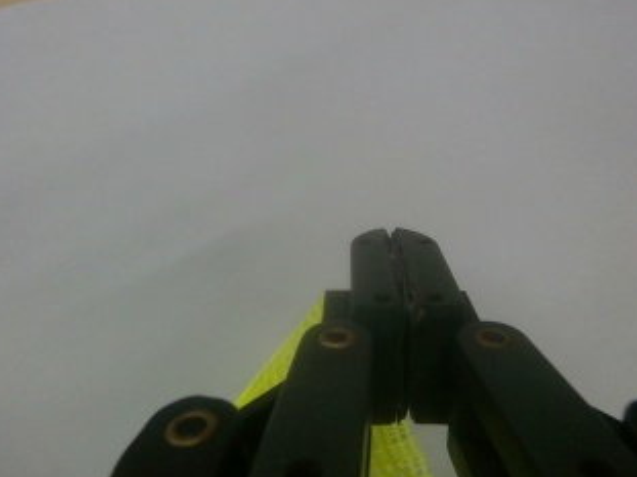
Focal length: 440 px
<question>Work out how far the point at [50, 201] is from the point at [629, 355]. In centimeters, please.</question>
<answer>Roughly 22.4 cm.</answer>
<question>From where this photo was taken, how far away is the point at [535, 304], in centimeters?</question>
<answer>Close to 16.4 cm.</answer>
<question>How far apart are the point at [373, 140] and the point at [228, 392] in real space, point to point, in centimeters?</question>
<answer>Just about 11.7 cm.</answer>
<question>Please report the distance between the lens and the point at [629, 355]. In centimeters, please.</question>
<answer>15.7 cm from the camera.</answer>
<question>please estimate depth for the point at [273, 175]
In centimeters, please.</question>
<answer>18.2 cm, roughly.</answer>
<question>Guess how far the point at [562, 197] is from the lens. In centimeters, please.</question>
<answer>The point at [562, 197] sits about 18.6 cm away.</answer>
<question>Given 6 cm, is the point at [228, 392] nearer the camera than that?</question>
<answer>no</answer>
<question>Say whether the point at [50, 201] is located less than 30 cm from the camera that shot this.</question>
<answer>yes</answer>
